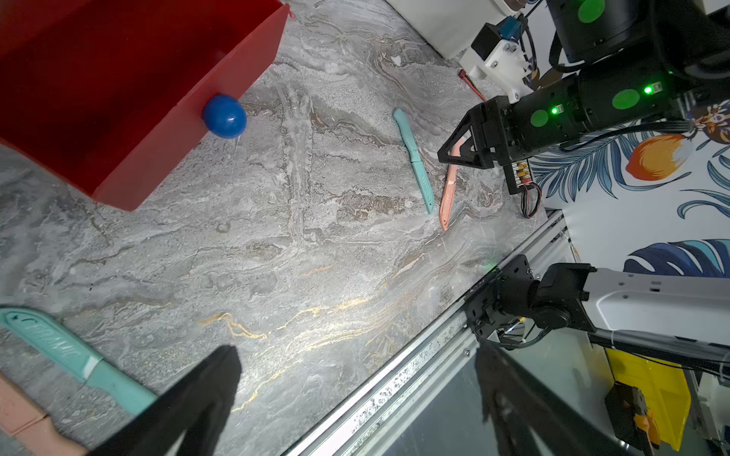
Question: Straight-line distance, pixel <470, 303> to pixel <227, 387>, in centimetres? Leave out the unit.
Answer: 43.2

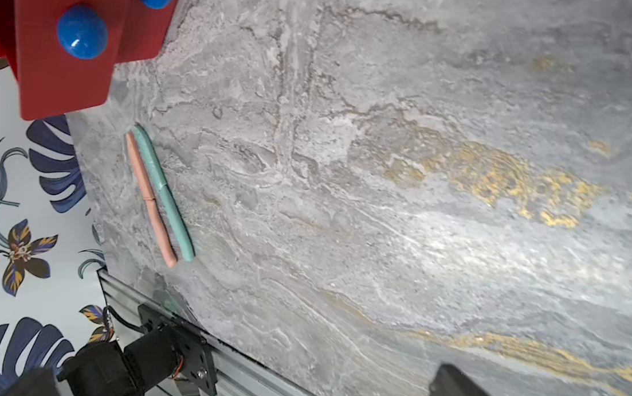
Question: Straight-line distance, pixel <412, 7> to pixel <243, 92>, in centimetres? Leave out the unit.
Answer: 14.7

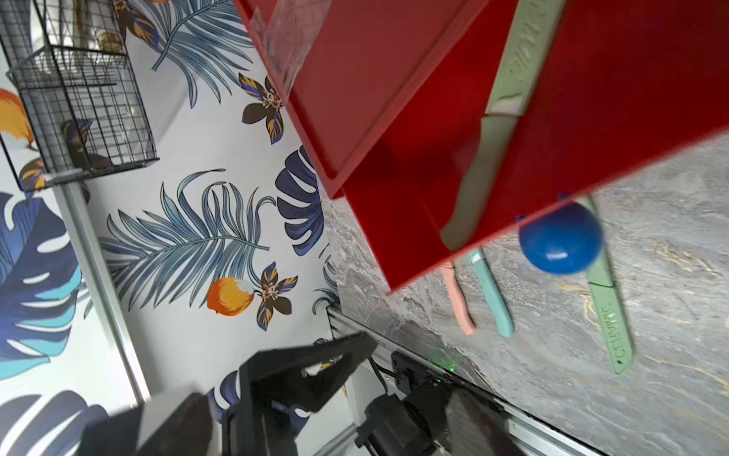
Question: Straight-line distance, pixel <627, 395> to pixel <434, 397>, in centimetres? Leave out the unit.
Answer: 23.0

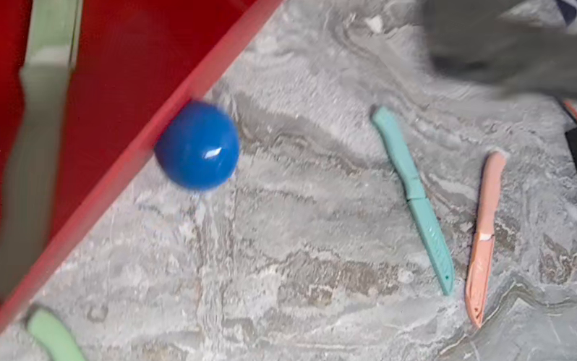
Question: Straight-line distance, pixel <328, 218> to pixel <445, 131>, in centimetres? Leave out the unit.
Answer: 17.0

